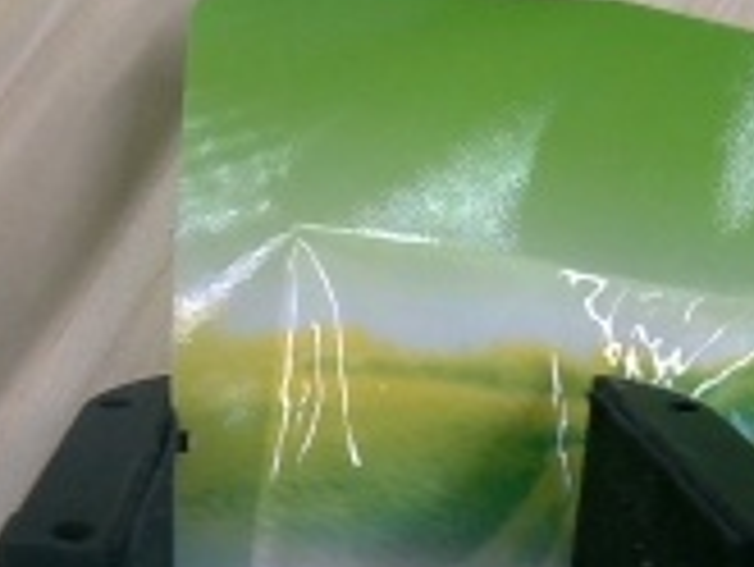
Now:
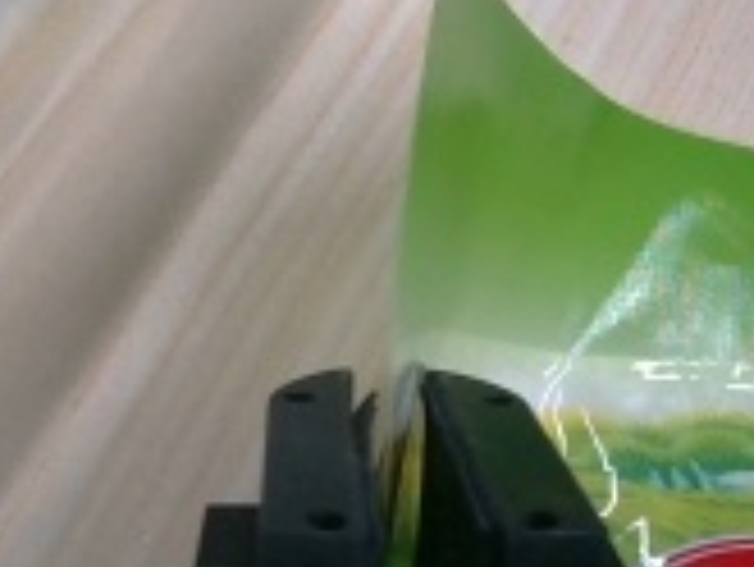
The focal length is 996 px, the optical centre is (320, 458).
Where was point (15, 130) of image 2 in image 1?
[5, 61]
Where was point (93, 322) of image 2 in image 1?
[78, 253]
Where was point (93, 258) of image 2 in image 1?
[79, 189]
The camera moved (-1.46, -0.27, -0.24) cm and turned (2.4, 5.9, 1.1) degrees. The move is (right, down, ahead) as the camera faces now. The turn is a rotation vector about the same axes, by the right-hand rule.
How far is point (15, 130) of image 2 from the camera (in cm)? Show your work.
Match in image 1: (5, 61)
Lens distortion: small
Without the rotation = (5, 61) rotated by (-2.4, -5.9, -1.1) degrees = (-113, 101)
Shift in x = -113 - 15 = -128 px
Pixels from centre = -113 - 320 = -433 px
Depth = (focal length × move right - pixels from centre × move ahead) / shift = (996 × (-1.46) - (-433) × (-0.24)) / (-128) = (-1454.16 - 103.92) / (-128) = -1558.08 / (-128) = 12.2 cm
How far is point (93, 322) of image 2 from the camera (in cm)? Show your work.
Match in image 1: (78, 253)
Lens distortion: small
Without the rotation = (78, 253) rotated by (-2.4, -5.9, -1.1) degrees = (-35, 296)
Shift in x = -35 - 93 = -128 px
Pixels from centre = -35 - 320 = -355 px
Depth = (focal length × move right - pixels from centre × move ahead) / shift = (996 × (-1.46) - (-355) × (-0.24)) / (-128) = (-1454.16 - 85.2) / (-128) = -1539.36 / (-128) = 12.0 cm
